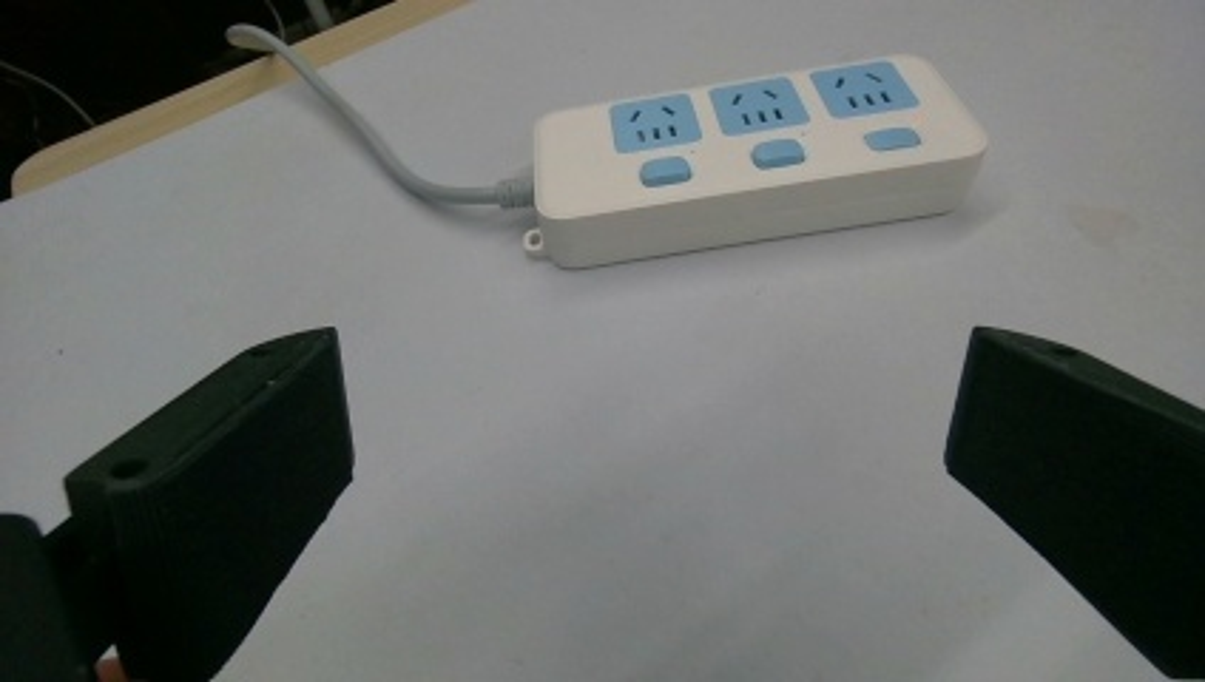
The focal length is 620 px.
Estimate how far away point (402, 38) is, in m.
0.389
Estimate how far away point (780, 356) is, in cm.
21.2
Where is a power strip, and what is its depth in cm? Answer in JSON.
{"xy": [831, 149], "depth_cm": 22.9}
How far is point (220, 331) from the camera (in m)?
0.257
